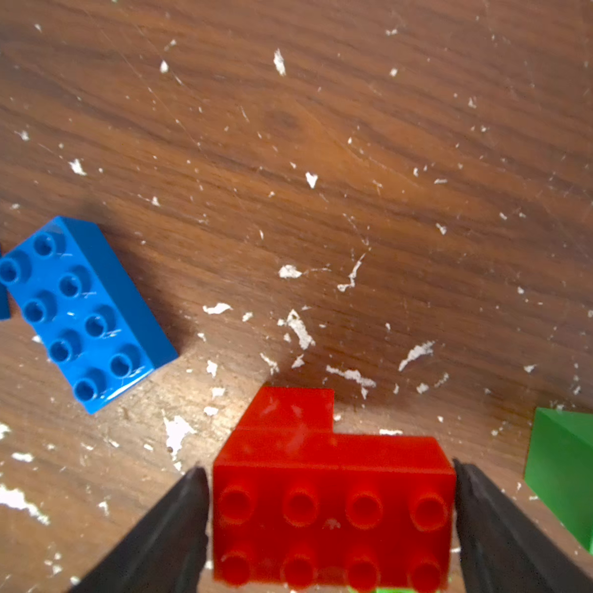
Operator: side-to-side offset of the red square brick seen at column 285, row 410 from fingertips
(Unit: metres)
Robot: 0.013 to the left
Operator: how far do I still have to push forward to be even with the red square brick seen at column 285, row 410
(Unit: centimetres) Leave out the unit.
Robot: 2.7
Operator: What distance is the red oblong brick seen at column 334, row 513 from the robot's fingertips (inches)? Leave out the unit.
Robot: 0.5
